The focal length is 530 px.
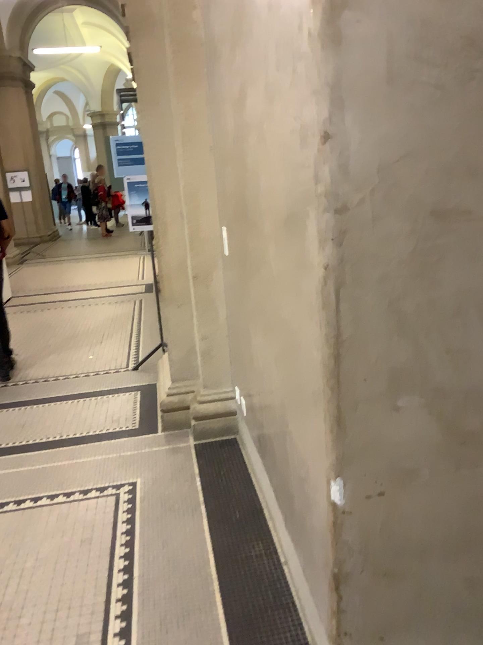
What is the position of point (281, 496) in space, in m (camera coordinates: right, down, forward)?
(0.15, 0.65, 1.98)

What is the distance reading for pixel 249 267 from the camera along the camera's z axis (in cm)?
212

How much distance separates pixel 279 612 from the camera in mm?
1868

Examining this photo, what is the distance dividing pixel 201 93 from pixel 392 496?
2.20m

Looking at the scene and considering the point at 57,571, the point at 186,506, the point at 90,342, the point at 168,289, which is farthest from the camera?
the point at 90,342

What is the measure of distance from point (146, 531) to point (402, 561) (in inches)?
52.7

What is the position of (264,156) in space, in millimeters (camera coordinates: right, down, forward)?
(66, -502, 1637)

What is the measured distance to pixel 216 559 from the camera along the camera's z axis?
2.16m

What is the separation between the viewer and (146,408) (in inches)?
143

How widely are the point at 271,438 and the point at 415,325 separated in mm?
1021

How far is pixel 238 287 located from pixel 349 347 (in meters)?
1.23

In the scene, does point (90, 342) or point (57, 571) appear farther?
point (90, 342)

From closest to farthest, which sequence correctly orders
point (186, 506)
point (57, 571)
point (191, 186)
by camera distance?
point (57, 571) < point (186, 506) < point (191, 186)

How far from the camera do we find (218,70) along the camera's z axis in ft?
7.38

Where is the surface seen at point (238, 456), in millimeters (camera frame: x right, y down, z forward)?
(-19, 734, 2902)

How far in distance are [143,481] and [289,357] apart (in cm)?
150

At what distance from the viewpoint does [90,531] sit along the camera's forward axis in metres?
2.39

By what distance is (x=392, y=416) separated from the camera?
126 cm

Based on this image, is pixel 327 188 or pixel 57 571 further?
pixel 57 571

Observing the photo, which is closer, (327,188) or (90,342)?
(327,188)

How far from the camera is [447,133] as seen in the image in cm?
108

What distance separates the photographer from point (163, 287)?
3.23m

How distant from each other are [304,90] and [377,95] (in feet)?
0.57
